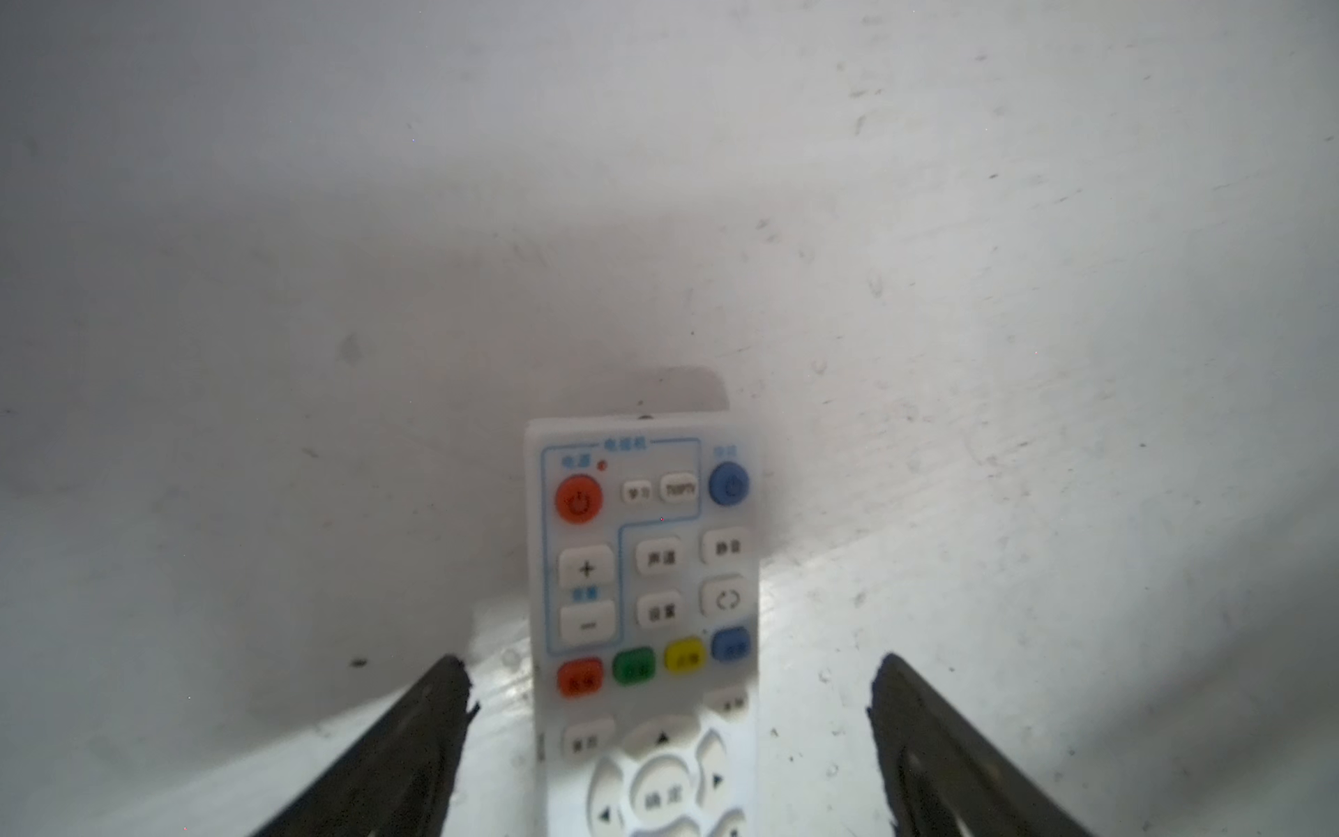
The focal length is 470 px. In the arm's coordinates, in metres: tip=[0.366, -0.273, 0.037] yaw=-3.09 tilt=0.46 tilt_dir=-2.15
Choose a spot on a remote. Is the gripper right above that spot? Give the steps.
Remote: at (646, 616)
Where the gripper would land: (662, 680)
Error right in the image ≈ -0.002 m
Error up in the image ≈ 0.013 m
Image right, in the arm's axes = (cos(yaw), sin(yaw)) = (cos(-3.09), sin(-3.09)) = (-0.999, -0.052)
Image up, in the arm's axes = (-sin(yaw), cos(yaw)) = (0.052, -0.999)
Move = error right × image right + error up × image up = -0.002 × (-0.999, -0.052) + 0.013 × (0.052, -0.999) = (0.003, -0.013) m
Goal = tip + move = (0.366, -0.273) + (0.003, -0.013) = (0.369, -0.286) m
Length of the move = √(0.003² + (-0.013)²) = 0.013 m
Lined up (within 0.02 m)? 0.013 < 0.02, so yes
